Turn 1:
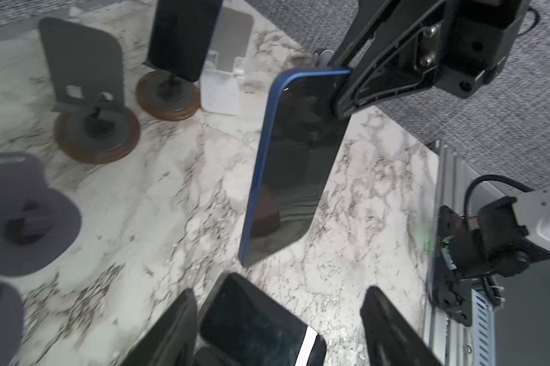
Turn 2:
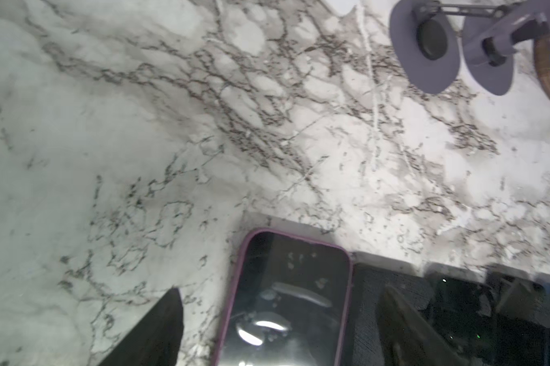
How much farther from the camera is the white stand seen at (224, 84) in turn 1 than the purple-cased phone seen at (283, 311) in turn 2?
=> 0.332 m
